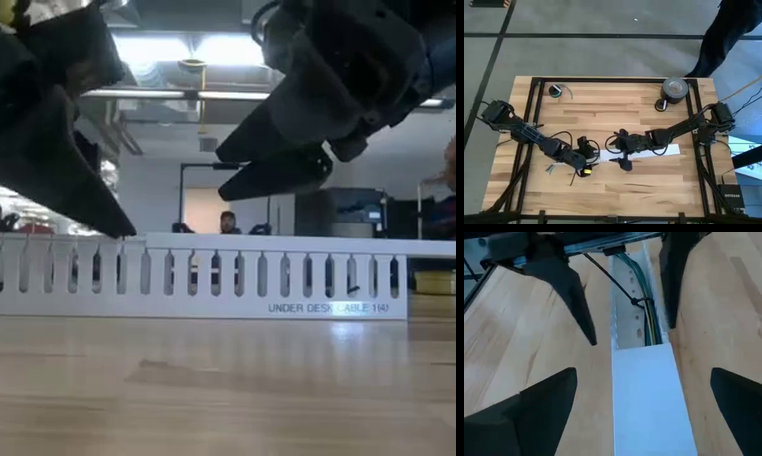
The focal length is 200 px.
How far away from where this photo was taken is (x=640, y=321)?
246 mm

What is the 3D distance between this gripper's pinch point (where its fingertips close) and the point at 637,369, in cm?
4.7

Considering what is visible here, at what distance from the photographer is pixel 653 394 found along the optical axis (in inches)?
5.55

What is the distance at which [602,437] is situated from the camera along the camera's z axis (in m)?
0.180

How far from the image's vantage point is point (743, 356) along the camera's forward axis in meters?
0.197

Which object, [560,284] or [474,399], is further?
[474,399]

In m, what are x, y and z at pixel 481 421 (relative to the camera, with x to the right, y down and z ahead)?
(-0.035, 0.020, 0.055)

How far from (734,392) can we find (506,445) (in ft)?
0.287

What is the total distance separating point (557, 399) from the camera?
0.281 feet

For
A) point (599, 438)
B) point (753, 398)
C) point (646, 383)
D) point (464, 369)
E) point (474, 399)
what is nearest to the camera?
point (753, 398)

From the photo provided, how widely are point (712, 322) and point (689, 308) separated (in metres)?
0.033

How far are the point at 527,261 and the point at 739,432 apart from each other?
0.548 feet

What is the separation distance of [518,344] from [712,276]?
0.276 metres

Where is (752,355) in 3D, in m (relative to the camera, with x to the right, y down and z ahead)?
(0.143, 0.012, 0.196)

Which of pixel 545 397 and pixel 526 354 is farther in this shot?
pixel 526 354

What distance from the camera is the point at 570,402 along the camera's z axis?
0.098m

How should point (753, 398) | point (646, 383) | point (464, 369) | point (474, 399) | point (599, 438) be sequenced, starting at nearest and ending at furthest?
1. point (753, 398)
2. point (646, 383)
3. point (599, 438)
4. point (474, 399)
5. point (464, 369)

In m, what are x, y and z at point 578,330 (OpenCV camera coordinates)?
(-0.044, -0.018, 0.261)

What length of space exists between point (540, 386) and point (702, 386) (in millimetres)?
157

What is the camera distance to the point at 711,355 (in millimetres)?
205

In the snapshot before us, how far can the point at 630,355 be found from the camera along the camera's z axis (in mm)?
162

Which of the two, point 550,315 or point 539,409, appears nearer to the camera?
point 539,409

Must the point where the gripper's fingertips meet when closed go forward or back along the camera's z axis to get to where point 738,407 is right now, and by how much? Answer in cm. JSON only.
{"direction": "back", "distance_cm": 2.6}

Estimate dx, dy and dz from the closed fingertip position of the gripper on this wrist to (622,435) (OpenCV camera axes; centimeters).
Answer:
(-1.2, 4.0, 2.2)

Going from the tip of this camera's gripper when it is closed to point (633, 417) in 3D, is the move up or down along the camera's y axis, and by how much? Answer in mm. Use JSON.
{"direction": "down", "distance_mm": 30}

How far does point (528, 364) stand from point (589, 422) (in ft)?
0.345

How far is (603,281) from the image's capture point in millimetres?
310
